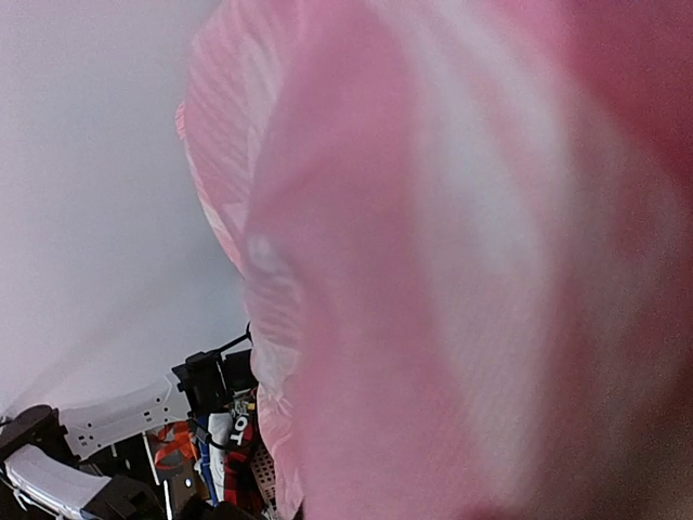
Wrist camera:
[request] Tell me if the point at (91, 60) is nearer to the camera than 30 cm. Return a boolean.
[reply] false
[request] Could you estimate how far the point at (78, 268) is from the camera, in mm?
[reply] The point at (78, 268) sits about 563 mm away.
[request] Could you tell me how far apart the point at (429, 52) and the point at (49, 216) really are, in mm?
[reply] Somewhere around 694 mm.
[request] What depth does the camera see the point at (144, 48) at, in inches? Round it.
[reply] Looks like 19 in.
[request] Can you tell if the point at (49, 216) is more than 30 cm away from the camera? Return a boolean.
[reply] true
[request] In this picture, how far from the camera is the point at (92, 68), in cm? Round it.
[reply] Maybe 45 cm.
